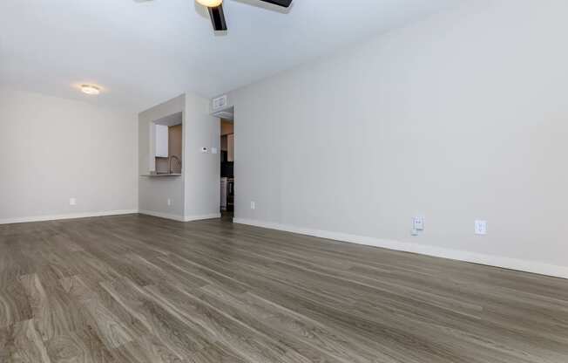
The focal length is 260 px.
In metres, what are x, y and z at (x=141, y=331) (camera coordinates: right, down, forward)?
(-0.63, 0.66, 1.16)

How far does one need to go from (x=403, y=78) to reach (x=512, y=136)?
106cm

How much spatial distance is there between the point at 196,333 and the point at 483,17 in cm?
306

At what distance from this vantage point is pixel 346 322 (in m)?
1.25

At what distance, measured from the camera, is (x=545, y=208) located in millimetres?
1923

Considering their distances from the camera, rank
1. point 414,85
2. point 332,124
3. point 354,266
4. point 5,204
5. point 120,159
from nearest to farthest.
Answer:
1. point 354,266
2. point 414,85
3. point 332,124
4. point 5,204
5. point 120,159

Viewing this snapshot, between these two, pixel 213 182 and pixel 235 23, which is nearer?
pixel 235 23

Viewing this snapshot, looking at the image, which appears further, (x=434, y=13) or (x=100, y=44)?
(x=100, y=44)

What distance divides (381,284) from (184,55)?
10.7ft

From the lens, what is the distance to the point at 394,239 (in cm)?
264

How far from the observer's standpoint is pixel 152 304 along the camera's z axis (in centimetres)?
141

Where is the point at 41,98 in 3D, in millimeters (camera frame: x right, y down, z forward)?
(-4306, -1477, 4641)

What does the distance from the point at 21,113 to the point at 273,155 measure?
14.5 ft

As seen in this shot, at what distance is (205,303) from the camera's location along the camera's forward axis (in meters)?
1.44

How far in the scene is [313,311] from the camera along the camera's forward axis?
135 centimetres

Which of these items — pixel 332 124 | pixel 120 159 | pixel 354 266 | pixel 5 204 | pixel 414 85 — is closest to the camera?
pixel 354 266

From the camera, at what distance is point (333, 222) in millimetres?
3141

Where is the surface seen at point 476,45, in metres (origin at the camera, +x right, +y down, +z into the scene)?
(1.62, -1.14, 2.20)

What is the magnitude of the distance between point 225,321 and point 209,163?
401 cm

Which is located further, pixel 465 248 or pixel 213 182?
pixel 213 182

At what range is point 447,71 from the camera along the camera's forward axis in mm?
2346

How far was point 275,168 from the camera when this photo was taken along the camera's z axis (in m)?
3.79

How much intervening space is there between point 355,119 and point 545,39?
155 cm
